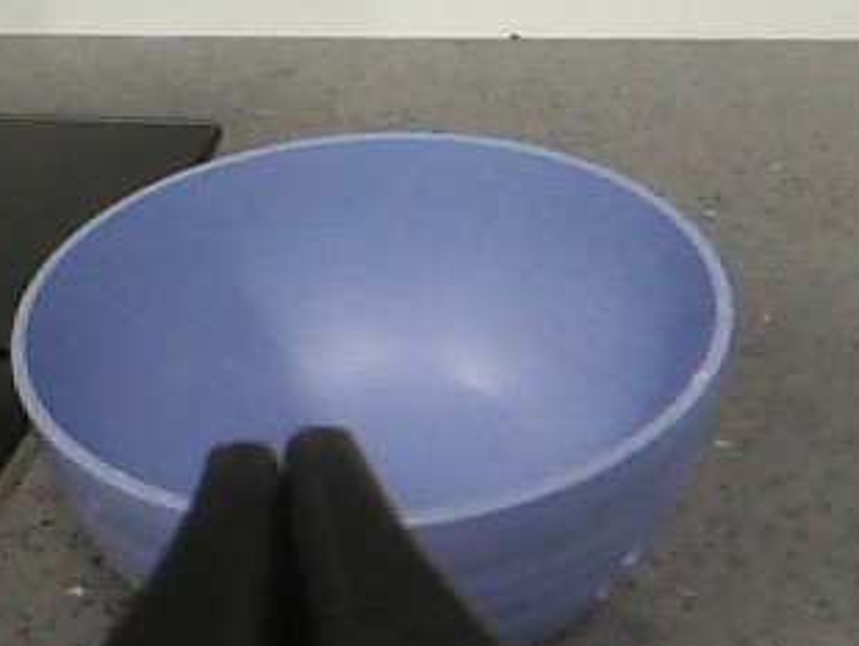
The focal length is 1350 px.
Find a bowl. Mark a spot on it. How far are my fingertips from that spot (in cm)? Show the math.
Where the fingertips would meet: pixel (295, 536), depth ≈ 11.7 cm
Bowl: pixel (489, 306), depth ≈ 35.3 cm
Ahead = object depth - fingertip depth = 35.3 - 11.7 = 23.6 cm
Right of the fingertips ≈ 5.2 cm
Down from the fingertips ≈ 0.4 cm
Total distance = sqrt(ahead^2 + right^2 + down^2) = sqrt(23.6^2 + 5.2^2 + 0.4^2) = 24.2 cm
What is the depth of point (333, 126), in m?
0.527
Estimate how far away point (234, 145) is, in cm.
52.1
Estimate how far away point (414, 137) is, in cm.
34.8
